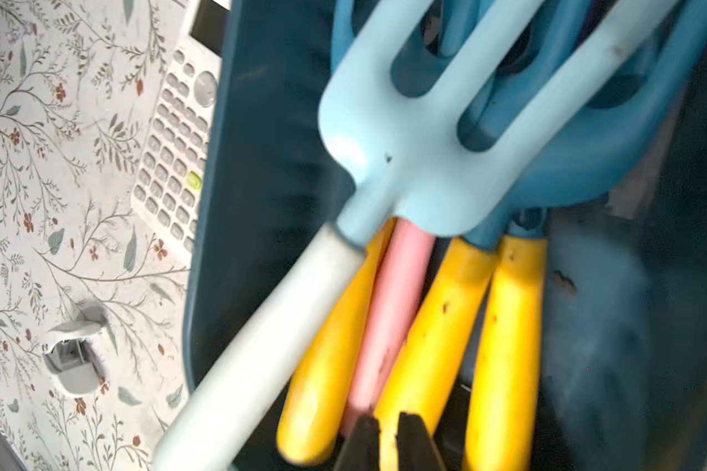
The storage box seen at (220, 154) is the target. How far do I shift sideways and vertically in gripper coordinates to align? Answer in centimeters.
left: 6.6 and up: 4.6

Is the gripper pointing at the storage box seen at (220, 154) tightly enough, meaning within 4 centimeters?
No.

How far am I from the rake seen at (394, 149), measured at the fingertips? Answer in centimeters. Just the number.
7.2

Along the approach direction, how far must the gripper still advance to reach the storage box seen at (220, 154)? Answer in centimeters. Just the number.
7.4

